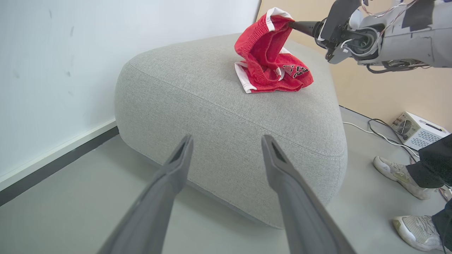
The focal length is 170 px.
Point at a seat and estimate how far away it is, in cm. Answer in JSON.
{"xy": [226, 105], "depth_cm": 33.0}
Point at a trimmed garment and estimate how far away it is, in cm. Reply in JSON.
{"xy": [268, 60], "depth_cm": 36.4}
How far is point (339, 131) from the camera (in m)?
0.352
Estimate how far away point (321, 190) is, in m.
0.321
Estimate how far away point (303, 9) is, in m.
1.073
